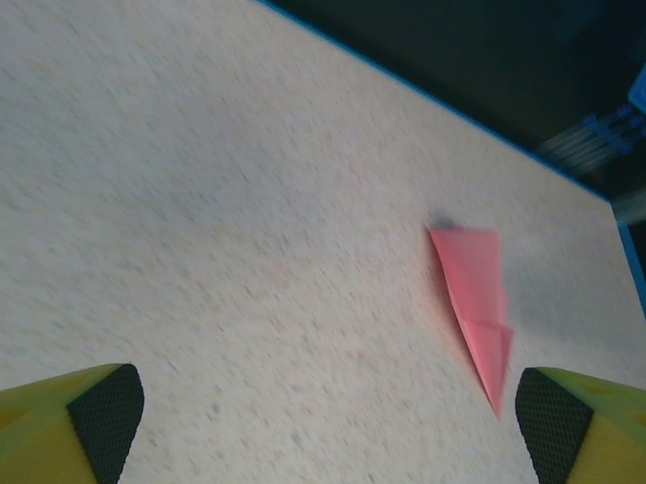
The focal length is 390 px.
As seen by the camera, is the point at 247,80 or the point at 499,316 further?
the point at 499,316

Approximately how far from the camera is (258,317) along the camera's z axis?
30.1 centimetres

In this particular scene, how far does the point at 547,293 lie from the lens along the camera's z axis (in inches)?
20.59

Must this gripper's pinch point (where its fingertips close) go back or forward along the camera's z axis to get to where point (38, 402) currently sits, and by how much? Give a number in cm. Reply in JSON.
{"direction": "back", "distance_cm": 2.3}

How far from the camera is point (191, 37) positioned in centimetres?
36.1

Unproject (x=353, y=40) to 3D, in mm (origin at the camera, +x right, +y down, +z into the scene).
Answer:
(39, -255, 497)

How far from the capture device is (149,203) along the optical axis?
0.943ft

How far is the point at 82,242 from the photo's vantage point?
0.255 m

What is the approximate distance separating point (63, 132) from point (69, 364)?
0.159m

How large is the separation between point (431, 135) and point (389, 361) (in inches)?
11.96

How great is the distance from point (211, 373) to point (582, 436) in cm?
24.0

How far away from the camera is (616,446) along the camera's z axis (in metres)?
0.062

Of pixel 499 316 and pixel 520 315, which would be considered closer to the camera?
pixel 499 316

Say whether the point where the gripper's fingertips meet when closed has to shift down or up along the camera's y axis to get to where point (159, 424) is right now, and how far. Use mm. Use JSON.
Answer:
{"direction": "down", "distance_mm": 79}

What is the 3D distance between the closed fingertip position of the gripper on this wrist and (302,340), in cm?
22.5

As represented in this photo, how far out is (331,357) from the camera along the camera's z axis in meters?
0.321

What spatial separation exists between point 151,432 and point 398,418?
0.196 meters

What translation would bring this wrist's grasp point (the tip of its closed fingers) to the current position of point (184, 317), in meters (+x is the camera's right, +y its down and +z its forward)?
(-0.097, 0.018, 0.179)

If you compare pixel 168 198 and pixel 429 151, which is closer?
pixel 168 198

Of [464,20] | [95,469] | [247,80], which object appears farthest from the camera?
[464,20]

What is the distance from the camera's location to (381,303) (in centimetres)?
36.8

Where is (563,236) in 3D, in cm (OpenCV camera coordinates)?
(37.3, -0.8, 60.4)

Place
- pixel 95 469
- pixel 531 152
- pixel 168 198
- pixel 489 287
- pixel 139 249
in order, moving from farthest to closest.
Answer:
pixel 531 152
pixel 489 287
pixel 168 198
pixel 139 249
pixel 95 469

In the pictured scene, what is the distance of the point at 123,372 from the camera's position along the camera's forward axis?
86 mm

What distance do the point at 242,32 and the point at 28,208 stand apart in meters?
0.266

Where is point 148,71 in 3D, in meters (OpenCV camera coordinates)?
(-0.145, -0.142, 0.325)
